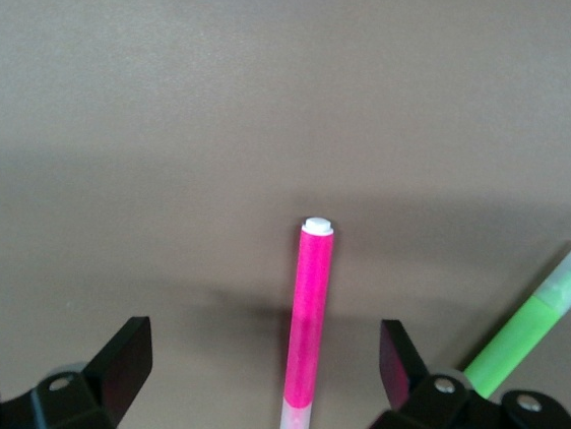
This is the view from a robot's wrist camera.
Q: To line up with the magenta-pink pen at (309, 318), should the gripper sidestep left or right?
A: right
Q: Left or right: which lateral move takes the gripper away from the green pen at (537, 322)?
A: left
